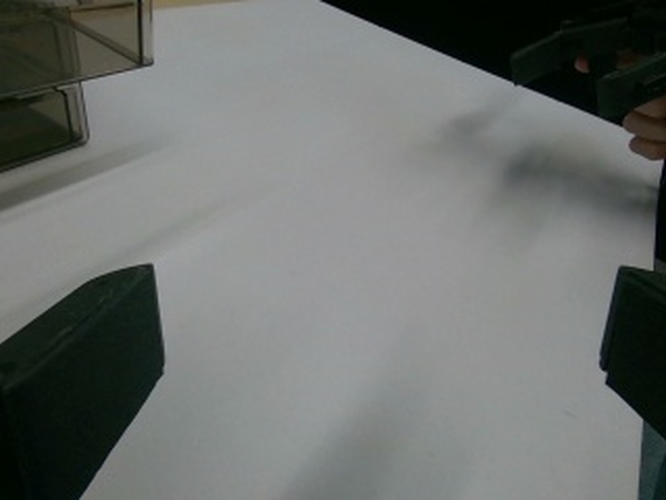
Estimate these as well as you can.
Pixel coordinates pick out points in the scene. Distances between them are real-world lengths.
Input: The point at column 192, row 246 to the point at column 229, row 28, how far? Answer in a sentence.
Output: The 3D distance between the point at column 192, row 246 and the point at column 229, row 28 comes to 0.322m.
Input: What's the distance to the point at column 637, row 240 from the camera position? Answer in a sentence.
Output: By my estimate, the point at column 637, row 240 is 0.331m from the camera.
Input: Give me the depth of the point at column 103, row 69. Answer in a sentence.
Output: The camera sees the point at column 103, row 69 at a depth of 0.185m.
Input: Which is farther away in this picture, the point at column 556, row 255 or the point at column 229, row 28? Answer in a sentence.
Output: Between the point at column 229, row 28 and the point at column 556, row 255, the one that lies farther from the camera is the point at column 229, row 28.
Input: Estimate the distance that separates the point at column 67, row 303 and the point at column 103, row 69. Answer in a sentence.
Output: The straight-line distance between the point at column 67, row 303 and the point at column 103, row 69 is 0.150m.
